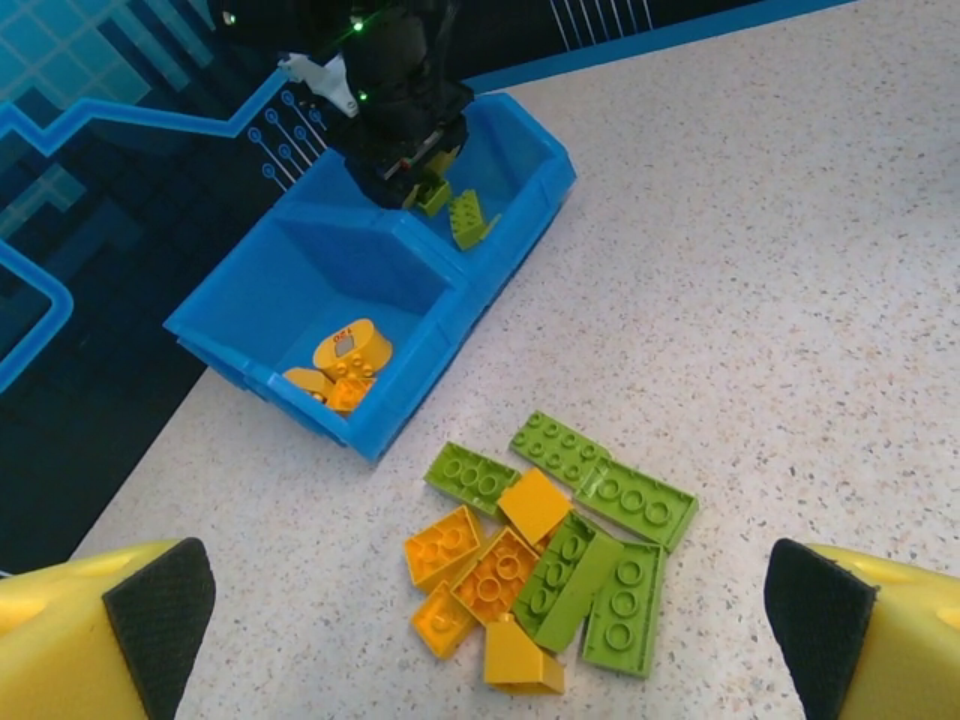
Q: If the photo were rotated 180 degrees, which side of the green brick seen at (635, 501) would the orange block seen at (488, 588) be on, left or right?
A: right
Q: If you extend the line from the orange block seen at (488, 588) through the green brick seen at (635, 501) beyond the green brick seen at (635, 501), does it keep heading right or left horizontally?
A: right
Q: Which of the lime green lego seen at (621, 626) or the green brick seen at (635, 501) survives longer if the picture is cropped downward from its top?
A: the lime green lego
